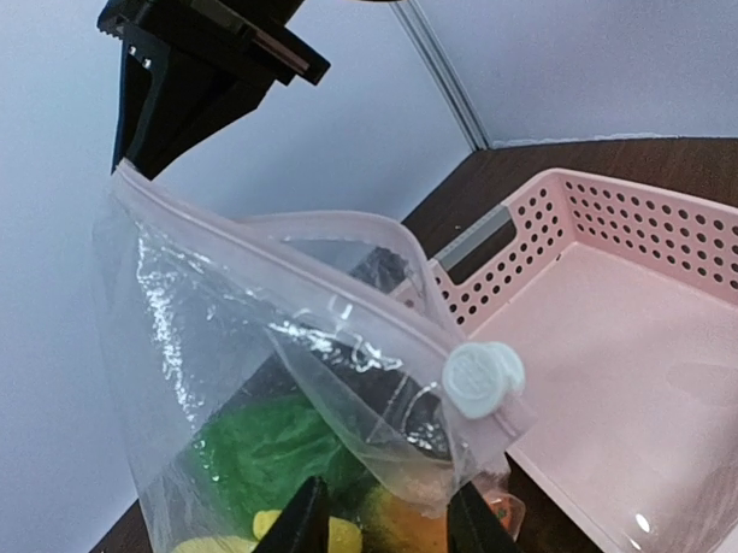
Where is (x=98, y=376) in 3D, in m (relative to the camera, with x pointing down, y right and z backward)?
(0.131, -0.364, -0.450)

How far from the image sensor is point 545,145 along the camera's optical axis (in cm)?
56.7

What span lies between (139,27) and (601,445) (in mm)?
311

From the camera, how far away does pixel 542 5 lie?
0.451 m

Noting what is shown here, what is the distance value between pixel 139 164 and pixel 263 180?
0.410 m

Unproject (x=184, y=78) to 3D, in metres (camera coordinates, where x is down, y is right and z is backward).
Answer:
(-0.073, -0.069, -0.128)

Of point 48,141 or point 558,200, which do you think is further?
point 48,141

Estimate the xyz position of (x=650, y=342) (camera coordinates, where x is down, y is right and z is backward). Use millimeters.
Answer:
(47, 204, -242)

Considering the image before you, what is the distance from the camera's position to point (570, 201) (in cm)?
34.0

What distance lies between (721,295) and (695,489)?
0.147 metres

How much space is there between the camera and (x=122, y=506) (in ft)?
1.526

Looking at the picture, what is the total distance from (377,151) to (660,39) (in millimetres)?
457

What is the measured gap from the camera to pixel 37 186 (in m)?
0.384

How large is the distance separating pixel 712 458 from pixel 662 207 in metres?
0.176

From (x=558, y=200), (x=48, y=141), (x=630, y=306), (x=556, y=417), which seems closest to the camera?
(x=556, y=417)

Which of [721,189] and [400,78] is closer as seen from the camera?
[721,189]

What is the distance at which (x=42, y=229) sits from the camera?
0.395 metres

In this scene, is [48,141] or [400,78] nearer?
[48,141]

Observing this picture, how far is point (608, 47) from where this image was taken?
1.383ft

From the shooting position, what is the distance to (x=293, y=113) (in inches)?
21.83

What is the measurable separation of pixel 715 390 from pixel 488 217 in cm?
22.8

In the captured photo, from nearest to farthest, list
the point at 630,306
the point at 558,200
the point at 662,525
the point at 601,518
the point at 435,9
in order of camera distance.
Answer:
1. the point at 662,525
2. the point at 601,518
3. the point at 630,306
4. the point at 558,200
5. the point at 435,9

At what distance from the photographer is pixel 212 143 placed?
1.643ft
